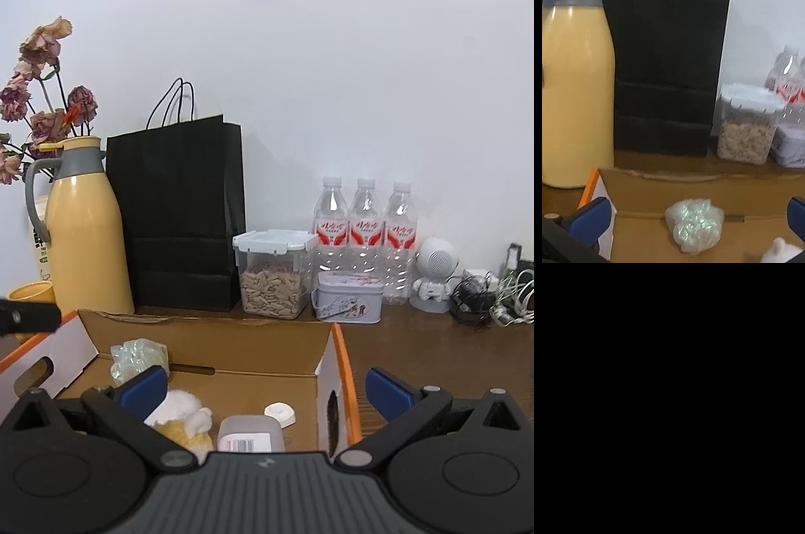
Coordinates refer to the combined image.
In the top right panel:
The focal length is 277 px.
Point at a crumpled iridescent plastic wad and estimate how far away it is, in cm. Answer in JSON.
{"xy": [694, 225], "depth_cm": 27.7}
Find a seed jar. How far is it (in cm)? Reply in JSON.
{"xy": [747, 124], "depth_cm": 48.9}
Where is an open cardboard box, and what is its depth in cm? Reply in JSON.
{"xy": [717, 186], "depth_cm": 33.3}
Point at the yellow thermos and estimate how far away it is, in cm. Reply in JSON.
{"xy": [568, 90], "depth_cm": 31.8}
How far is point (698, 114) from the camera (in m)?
0.491
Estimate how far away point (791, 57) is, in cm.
55.3
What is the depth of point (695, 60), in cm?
45.7
